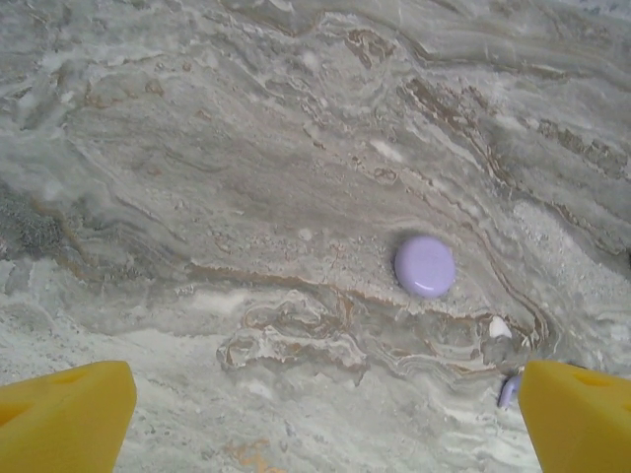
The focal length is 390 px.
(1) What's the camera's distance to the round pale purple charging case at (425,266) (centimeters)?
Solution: Roughly 29.8 centimeters.
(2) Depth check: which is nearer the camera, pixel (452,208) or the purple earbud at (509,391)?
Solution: The purple earbud at (509,391) is closer to the camera.
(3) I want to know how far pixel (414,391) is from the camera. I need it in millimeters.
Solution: Around 284 millimeters.
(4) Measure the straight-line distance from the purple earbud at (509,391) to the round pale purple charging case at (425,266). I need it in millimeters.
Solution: About 119 millimeters apart.
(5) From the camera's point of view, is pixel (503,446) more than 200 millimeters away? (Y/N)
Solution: Y
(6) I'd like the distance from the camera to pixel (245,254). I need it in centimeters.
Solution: Depth: 28.3 centimeters.
